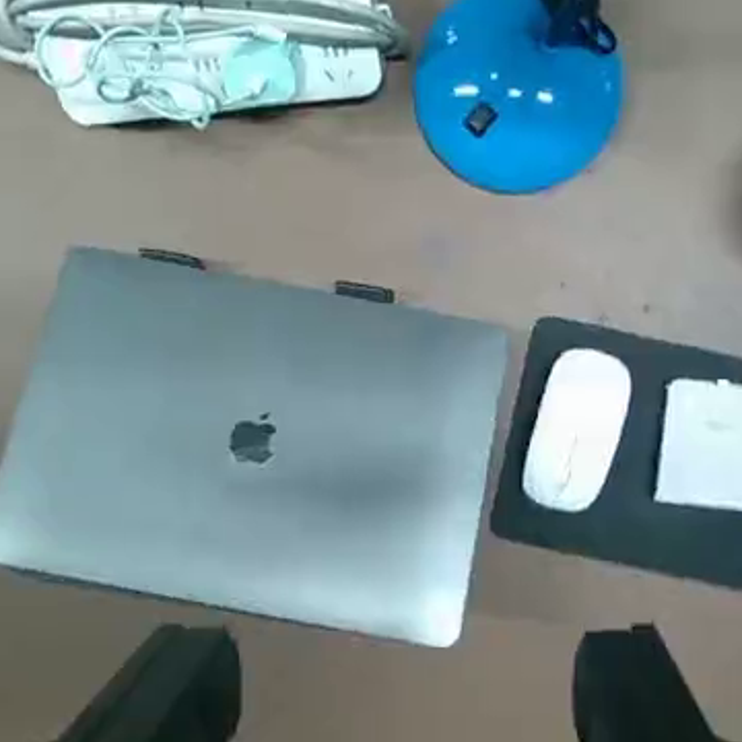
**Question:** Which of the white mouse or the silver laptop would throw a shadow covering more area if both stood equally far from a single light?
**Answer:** The silver laptop.

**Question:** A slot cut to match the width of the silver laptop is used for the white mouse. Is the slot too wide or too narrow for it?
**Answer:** Too wide.

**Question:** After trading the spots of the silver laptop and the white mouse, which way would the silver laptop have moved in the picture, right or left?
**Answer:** Right.

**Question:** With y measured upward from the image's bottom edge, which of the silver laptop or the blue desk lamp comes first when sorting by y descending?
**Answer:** The blue desk lamp.

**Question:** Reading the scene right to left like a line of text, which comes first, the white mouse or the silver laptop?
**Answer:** The white mouse.

